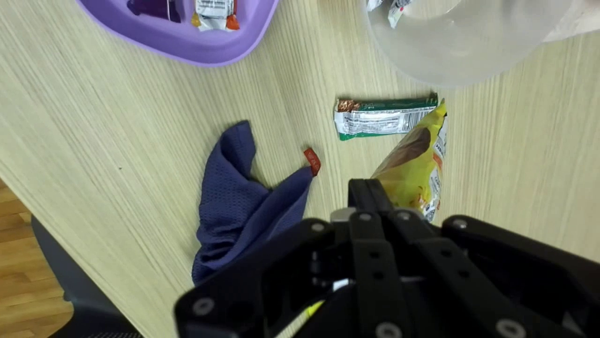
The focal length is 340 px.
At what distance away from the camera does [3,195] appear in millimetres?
1215

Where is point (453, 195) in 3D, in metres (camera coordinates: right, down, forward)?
(0.235, 0.048, 0.536)

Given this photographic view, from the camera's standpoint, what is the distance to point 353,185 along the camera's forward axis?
0.156 metres

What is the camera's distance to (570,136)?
504 mm

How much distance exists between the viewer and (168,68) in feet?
1.232

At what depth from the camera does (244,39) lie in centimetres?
35.8

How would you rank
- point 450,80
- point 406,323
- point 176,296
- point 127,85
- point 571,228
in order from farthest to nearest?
point 571,228 > point 176,296 > point 127,85 > point 450,80 > point 406,323

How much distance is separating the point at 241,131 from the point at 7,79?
246mm

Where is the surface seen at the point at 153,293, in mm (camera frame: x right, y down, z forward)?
(-245, 209, 560)

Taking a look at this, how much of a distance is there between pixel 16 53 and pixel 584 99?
0.689 metres

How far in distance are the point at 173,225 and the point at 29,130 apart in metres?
0.204

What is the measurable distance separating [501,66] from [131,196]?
0.461 m

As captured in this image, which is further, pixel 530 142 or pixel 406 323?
pixel 530 142

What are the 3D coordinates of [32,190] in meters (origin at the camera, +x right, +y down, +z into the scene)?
(-0.340, 0.032, 0.430)

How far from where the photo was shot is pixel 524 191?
0.552 meters

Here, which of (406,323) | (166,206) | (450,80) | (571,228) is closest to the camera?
(406,323)

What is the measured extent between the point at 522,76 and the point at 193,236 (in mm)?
500

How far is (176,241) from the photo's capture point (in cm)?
50.7

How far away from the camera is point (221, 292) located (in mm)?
89

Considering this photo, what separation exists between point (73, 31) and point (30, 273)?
1.536 metres

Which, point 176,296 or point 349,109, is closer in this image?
point 349,109

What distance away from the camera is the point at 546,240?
62.5 cm

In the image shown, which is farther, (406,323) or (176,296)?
(176,296)
